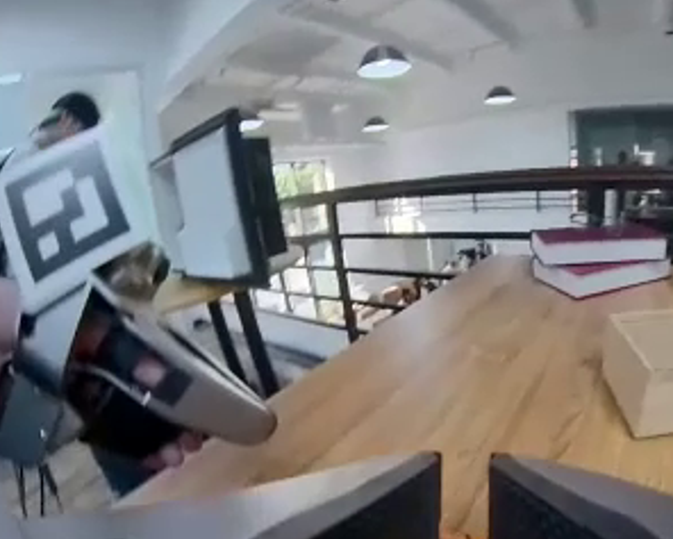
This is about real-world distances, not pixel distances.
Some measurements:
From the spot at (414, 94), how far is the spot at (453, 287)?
Approx. 647.5 centimetres

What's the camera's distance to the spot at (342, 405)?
Approx. 40.7 centimetres

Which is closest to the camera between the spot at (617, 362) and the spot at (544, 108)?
The spot at (617, 362)

